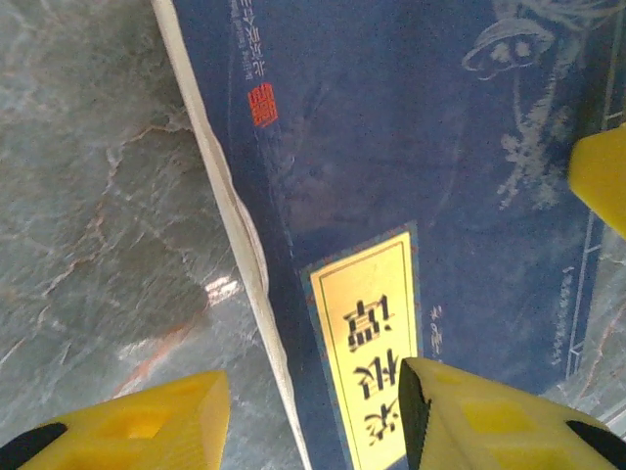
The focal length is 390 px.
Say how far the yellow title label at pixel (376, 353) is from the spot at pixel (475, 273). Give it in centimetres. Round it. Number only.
4
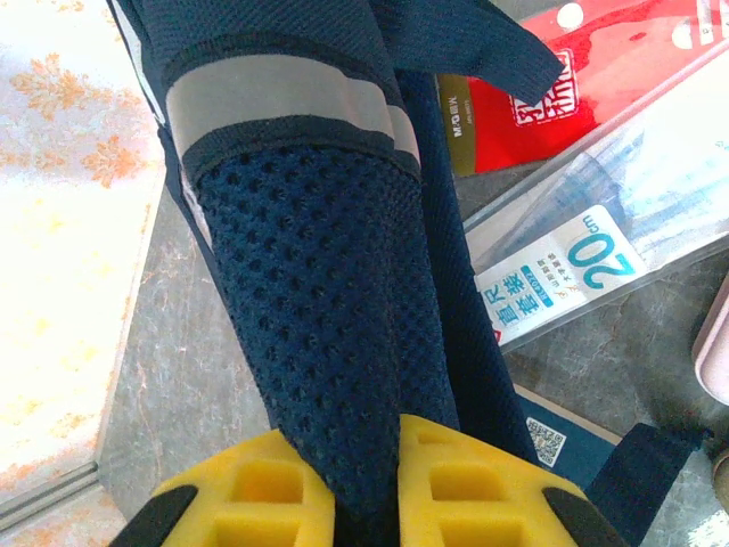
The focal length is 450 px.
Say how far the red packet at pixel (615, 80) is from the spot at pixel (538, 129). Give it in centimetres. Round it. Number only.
4
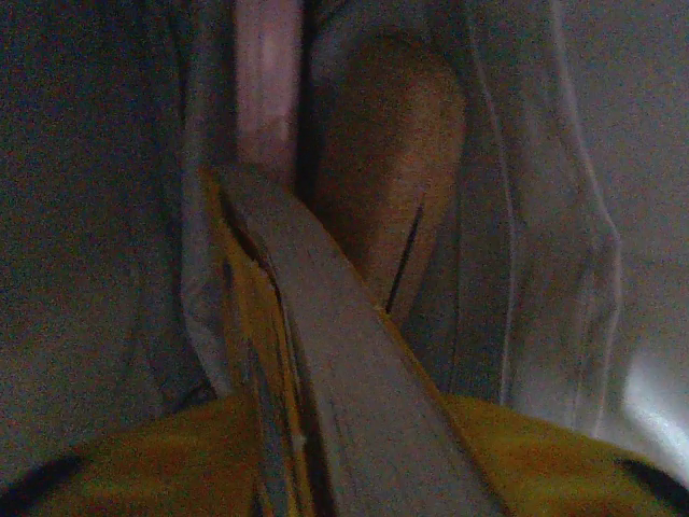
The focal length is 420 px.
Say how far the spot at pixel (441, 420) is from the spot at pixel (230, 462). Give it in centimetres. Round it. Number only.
3
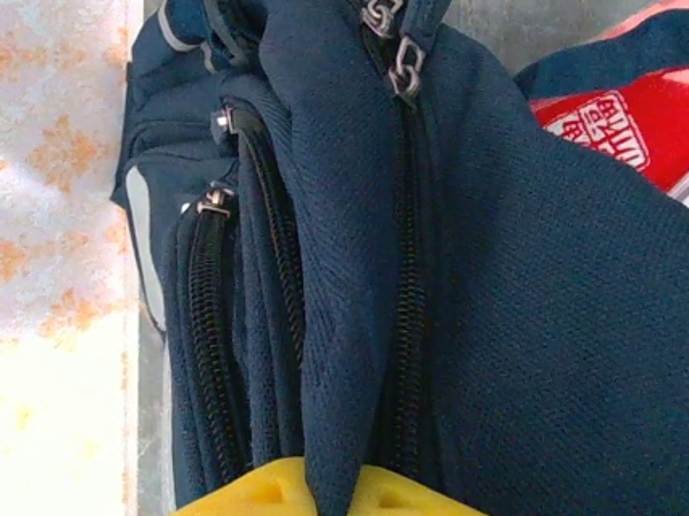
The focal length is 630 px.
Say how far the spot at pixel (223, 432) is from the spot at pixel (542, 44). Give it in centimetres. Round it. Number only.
24
